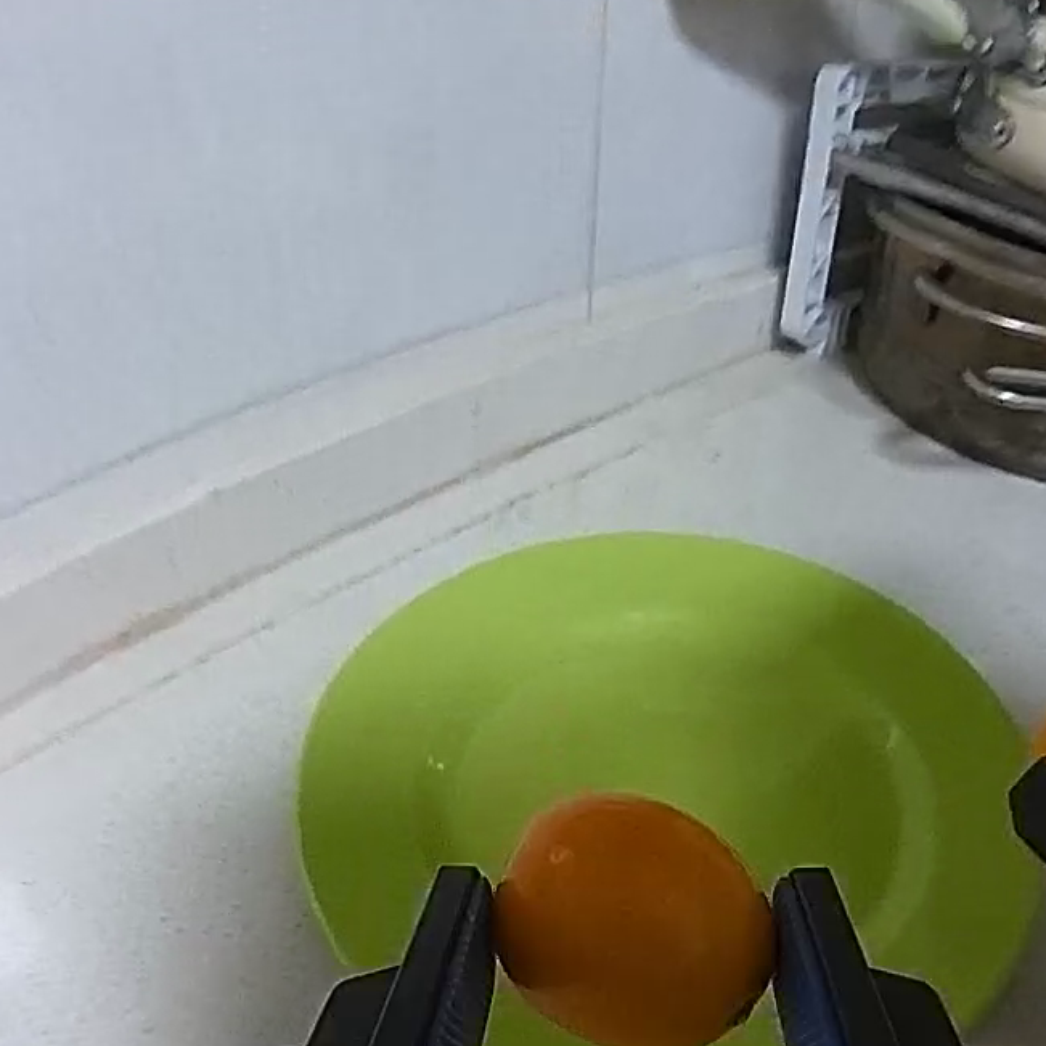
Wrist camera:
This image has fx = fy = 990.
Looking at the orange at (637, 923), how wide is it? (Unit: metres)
0.033 m
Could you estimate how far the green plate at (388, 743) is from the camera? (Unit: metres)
0.286 m
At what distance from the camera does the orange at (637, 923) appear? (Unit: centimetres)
10.4 cm
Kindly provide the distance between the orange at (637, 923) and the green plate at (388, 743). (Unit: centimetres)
19.6 cm
